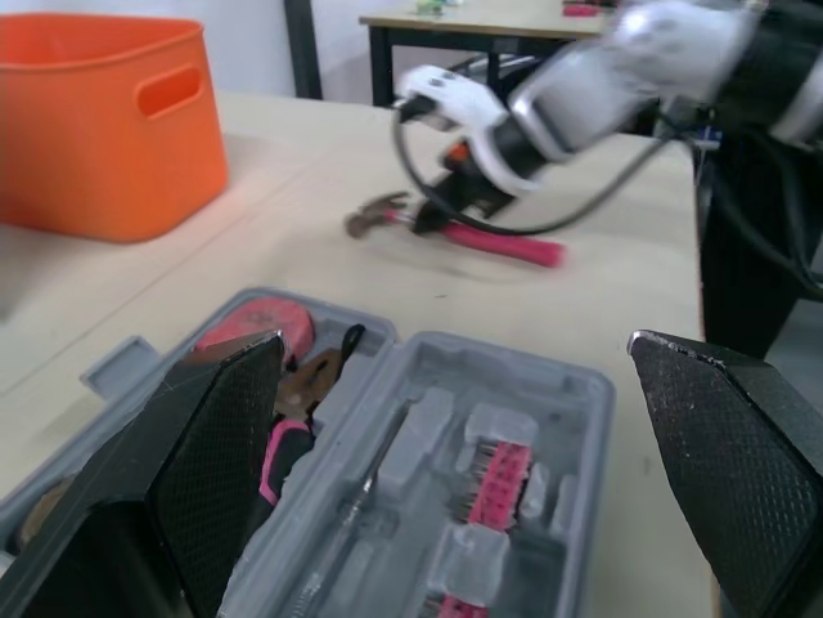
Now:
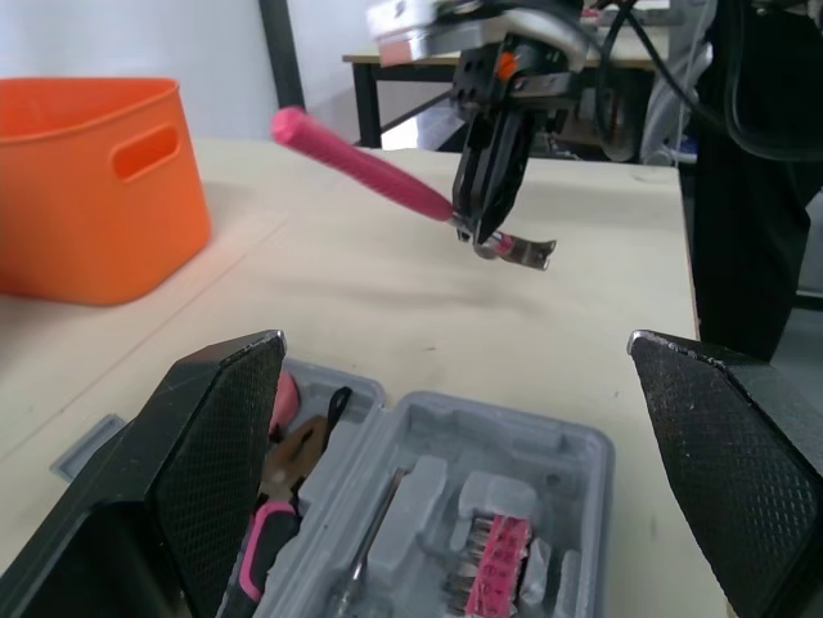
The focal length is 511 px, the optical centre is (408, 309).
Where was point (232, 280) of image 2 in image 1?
[248, 225]
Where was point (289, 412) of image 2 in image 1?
[305, 345]
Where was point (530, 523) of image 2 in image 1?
[531, 449]
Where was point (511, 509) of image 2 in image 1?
[514, 437]
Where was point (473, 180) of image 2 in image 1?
moved
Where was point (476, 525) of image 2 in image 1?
[480, 451]
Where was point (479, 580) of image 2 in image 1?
[481, 495]
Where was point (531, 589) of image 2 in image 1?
[530, 505]
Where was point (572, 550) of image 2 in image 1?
[571, 475]
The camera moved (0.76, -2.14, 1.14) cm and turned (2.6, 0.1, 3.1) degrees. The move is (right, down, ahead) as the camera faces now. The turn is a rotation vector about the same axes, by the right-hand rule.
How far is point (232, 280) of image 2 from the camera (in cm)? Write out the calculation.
In image 1: (248, 225)
Lens distortion: small
With the camera's turn undone = (248, 225) rotated by (-2.6, -0.1, -3.1) degrees = (244, 257)
Disparity in y = 257 - 280 = -23 px
Pixels from centre = 257 - 309 = -52 px
Depth = (focal length · move down - pixels from centre · move ahead) / disparity = (511 · (-2.14) - (-52) · 1.14) / (-23) = (-1093.54 - (-59.28)) / (-23) = -1034.26 / (-23) = 45.0 cm
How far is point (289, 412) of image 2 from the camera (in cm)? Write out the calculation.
In image 1: (305, 345)
Lens distortion: small
With the camera's turn undone = (305, 345) rotated by (-2.6, -0.1, -3.1) degrees = (306, 374)
Disparity in y = 374 - 412 = -38 px
Pixels from centre = 374 - 309 = 65 px
Depth = (focal length · move down - pixels from centre · move ahead) / disparity = (511 · (-2.14) - 65 · 1.14) / (-38) = (-1093.54 - 74.1) / (-38) = -1167.64 / (-38) = 30.7 cm
